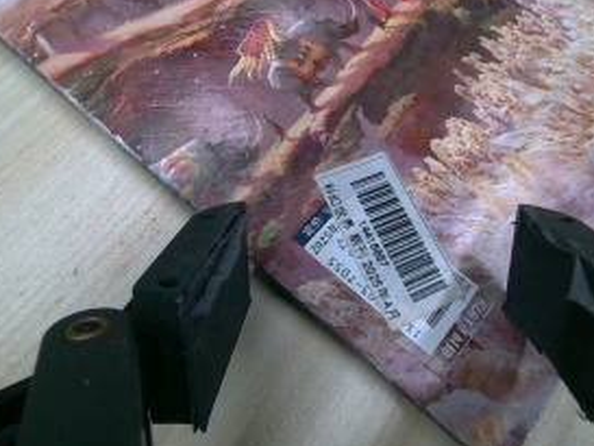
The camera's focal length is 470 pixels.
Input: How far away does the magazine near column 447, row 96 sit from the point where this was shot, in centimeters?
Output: roughly 12.6 cm
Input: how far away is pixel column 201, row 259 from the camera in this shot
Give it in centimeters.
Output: roughly 7.3 cm
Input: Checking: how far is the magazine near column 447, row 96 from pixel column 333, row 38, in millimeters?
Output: roughly 36 mm
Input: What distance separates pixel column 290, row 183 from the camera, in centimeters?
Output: roughly 11.3 cm
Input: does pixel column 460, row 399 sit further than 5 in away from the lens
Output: no
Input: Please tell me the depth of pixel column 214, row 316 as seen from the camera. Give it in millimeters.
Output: roughly 73 mm
